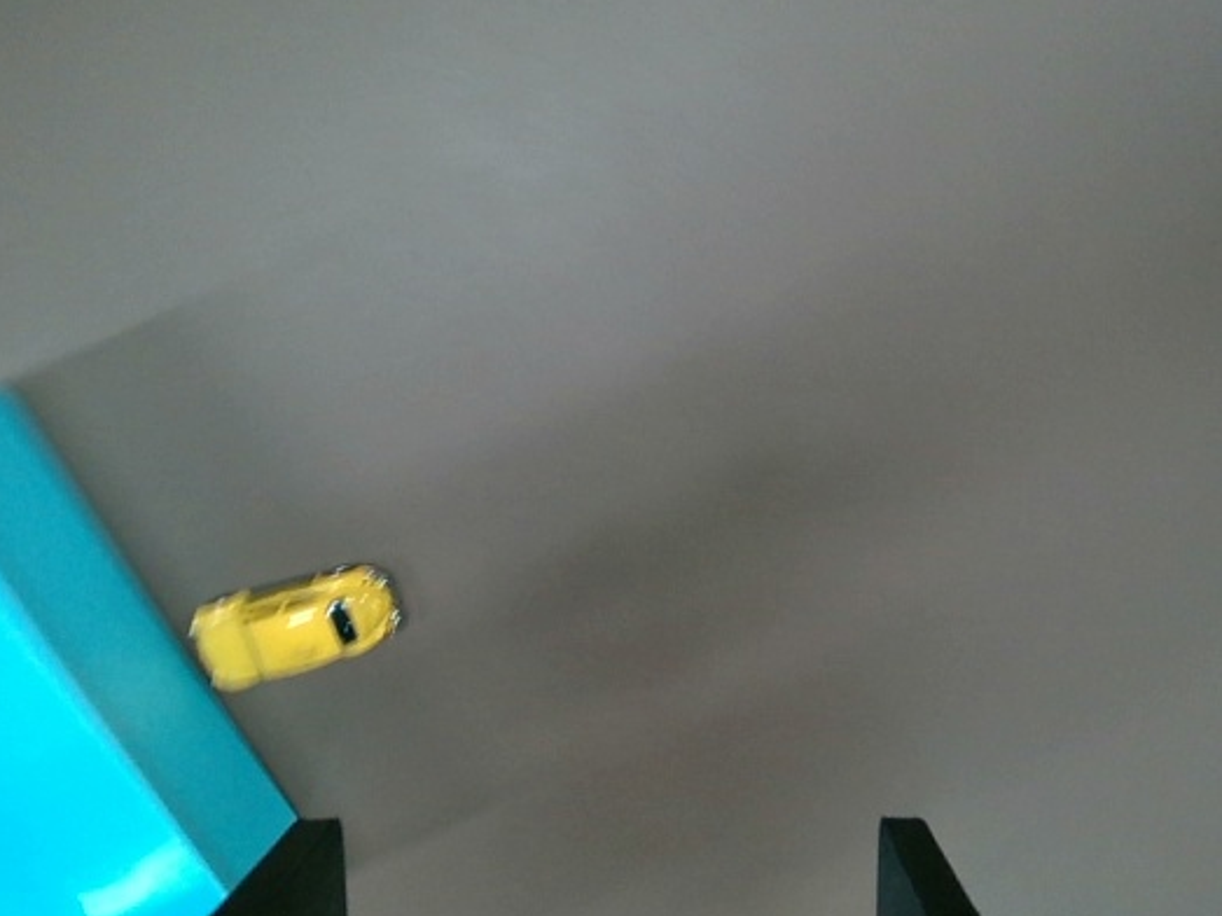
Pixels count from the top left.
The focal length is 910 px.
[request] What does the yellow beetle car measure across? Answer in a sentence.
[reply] It's about 47 millimetres across.
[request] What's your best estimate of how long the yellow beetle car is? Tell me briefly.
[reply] 109 millimetres.
